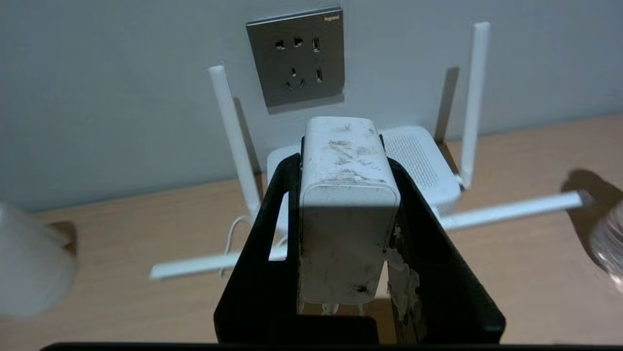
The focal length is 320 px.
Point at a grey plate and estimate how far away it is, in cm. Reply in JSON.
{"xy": [295, 57], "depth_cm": 30.0}
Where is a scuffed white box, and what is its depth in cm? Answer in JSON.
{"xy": [346, 209], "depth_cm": 10.4}
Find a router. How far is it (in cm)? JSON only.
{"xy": [424, 161], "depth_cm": 36.4}
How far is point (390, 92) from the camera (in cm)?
35.5
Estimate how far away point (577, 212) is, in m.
0.336
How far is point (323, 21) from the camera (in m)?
0.278
